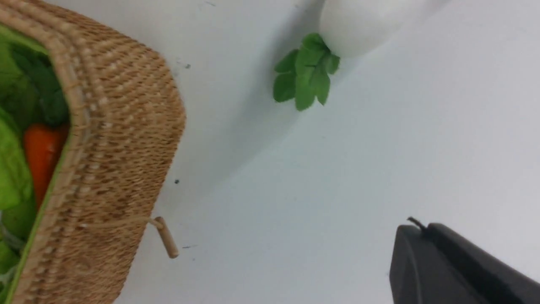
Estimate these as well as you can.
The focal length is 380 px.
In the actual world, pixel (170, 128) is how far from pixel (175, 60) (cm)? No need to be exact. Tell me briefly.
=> A straight line from pixel (170, 128) to pixel (175, 60) would be 7 centimetres long.
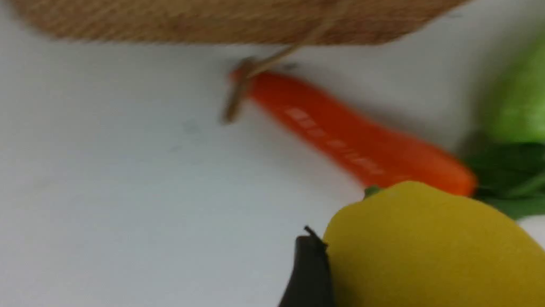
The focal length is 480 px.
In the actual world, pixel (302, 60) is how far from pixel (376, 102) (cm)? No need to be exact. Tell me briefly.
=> A straight line from pixel (302, 60) to pixel (376, 102) would be 5 centimetres long.
